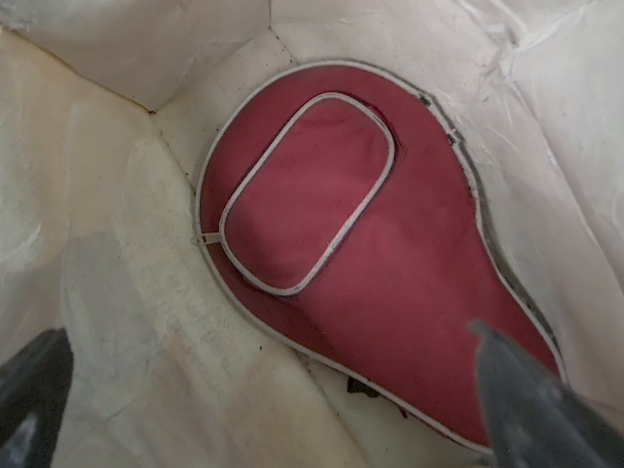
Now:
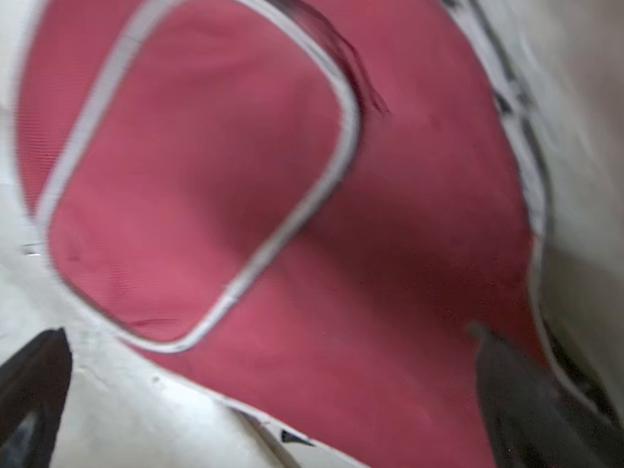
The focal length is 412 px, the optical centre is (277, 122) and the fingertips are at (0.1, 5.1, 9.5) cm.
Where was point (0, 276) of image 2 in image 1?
[177, 257]
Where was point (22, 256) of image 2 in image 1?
[191, 248]
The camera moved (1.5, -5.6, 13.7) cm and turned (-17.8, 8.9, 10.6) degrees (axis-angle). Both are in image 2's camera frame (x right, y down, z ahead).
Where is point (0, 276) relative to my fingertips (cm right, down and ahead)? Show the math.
Same point in image 1: (177, 257)
Lens distortion: small
Corrected for the turn = (177, 257) rotated by (17.8, -8.9, -10.6) degrees = (129, 149)
Shift in x = 129 - 0 = 129 px
Pixels from centre = 129 - 277 = -148 px
Depth = (focal length × move right - pixels from centre × move ahead) / shift = (412 × 1.5 - (-148) × 13.7) / 129 = (618 - (-2027.6)) / 129 = 2645.6 / 129 = 20.5 cm
Right of the camera ≈ -13.8 cm
Down from the camera ≈ 7.2 cm
Offset = (right, down, depth) - fingertips = (-13.8, 7.2, 20.5) - (0.1, 5.1, 9.5) = (-13.9, 2.1, 11.0) cm
Between the fingers? no
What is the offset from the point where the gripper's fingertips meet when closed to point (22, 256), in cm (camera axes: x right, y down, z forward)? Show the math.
Same point in image 1: (191, 248)
Lens distortion: small
Corrected for the turn = (191, 248) rotated by (17.8, -8.9, -10.6) degrees = (141, 138)
Shift in x = 141 - 22 = 119 px
Pixels from centre = 141 - 277 = -136 px
Depth = (focal length × move right - pixels from centre × move ahead) / shift = (412 × 1.5 - (-136) × 13.7) / 119 = (618 - (-1863.2)) / 119 = 2481.2 / 119 = 20.9 cm
Right of the camera ≈ -13.0 cm
Down from the camera ≈ 6.3 cm
Offset = (right, down, depth) - fingertips = (-13.0, 6.3, 20.9) - (0.1, 5.1, 9.5) = (-13.1, 1.2, 11.4) cm
Between the fingers? no
